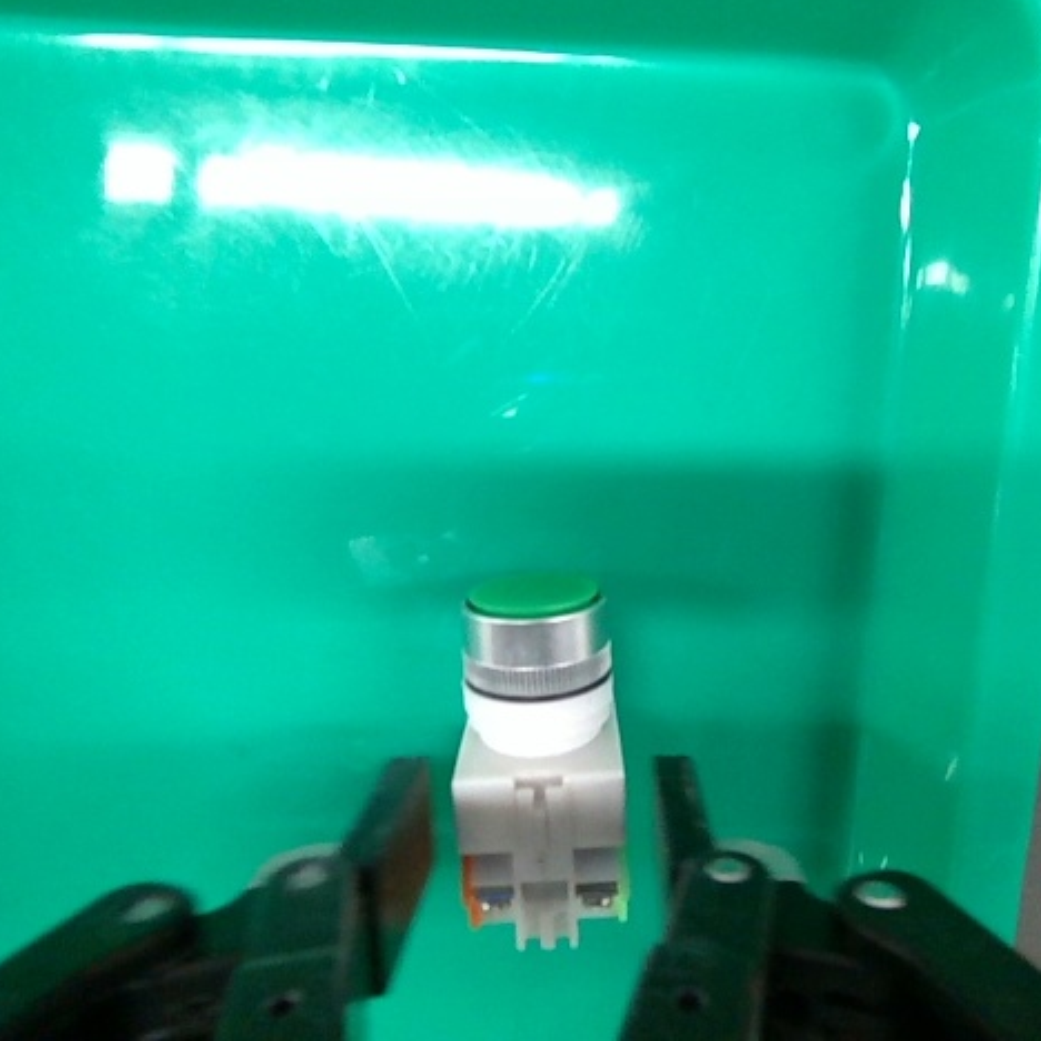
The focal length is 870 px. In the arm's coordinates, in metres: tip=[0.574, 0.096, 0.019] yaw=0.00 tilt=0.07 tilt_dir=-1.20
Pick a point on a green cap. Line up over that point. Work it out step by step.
Green cap: at (534, 597)
Going straight down, the gripper lands at: (542, 842)
Offset right in the picture: about 0.000 m
Offset up in the picture: about 0.047 m
Picture right, in the arm's axes = (cos(yaw), sin(yaw)) = (cos(0.00), sin(0.00)) = (1.000, 0.000)
Picture up, in the arm's axes = (-sin(yaw), cos(yaw)) = (0.000, 1.000)
Move = offset right * picture right + offset up * picture up = 0.000 * (1.000, 0.000) + 0.047 * (0.000, 1.000) = (0.000, 0.047) m
Goal = tip + move = (0.574, 0.096) + (0.000, 0.047) = (0.574, 0.143) m
Length of the move = sqrt(0.000^2 + 0.047^2) = 0.047 m
Already lined up (within 0.02 m)? 0.047 >= 0.02, so no
